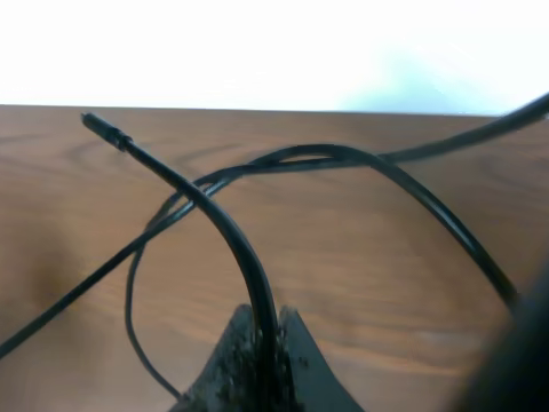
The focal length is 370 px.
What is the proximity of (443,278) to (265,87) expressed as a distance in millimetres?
347

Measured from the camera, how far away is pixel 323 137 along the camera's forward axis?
0.54 metres

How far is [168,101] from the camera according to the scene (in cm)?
60.0

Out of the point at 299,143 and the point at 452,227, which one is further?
the point at 299,143

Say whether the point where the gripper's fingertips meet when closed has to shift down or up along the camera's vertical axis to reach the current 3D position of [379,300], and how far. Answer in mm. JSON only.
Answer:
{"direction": "down", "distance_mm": 77}

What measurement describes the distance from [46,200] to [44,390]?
27.7 centimetres

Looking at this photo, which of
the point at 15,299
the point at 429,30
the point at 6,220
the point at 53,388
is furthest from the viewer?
the point at 6,220

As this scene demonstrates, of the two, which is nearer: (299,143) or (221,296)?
(221,296)

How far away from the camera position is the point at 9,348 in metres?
0.48

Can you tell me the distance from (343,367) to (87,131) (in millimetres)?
539

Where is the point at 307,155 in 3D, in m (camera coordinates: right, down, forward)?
(0.046, -0.073, 0.534)

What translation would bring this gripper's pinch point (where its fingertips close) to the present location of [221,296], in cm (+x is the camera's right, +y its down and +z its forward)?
(-6.3, 8.1, 37.7)

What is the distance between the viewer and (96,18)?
466mm

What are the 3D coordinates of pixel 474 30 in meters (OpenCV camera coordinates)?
(0.218, -0.192, 0.413)

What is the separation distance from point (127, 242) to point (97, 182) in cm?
12.2

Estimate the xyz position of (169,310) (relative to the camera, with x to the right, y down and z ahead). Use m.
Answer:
(-0.135, 0.135, 0.473)

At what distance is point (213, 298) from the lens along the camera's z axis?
47.2cm

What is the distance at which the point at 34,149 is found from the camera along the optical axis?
616mm

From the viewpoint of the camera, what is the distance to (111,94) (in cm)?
60.6

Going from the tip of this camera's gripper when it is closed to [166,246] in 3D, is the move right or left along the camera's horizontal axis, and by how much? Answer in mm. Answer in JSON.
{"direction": "left", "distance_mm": 146}

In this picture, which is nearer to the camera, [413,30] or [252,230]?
[413,30]

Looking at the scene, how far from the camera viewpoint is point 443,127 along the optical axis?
1.718 ft

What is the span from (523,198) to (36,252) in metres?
0.67

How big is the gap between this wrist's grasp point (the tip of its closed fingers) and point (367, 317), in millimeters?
374

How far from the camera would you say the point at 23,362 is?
0.47m

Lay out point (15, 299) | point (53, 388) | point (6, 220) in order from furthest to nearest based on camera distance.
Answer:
point (6, 220) → point (15, 299) → point (53, 388)

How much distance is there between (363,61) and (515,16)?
16.0 cm
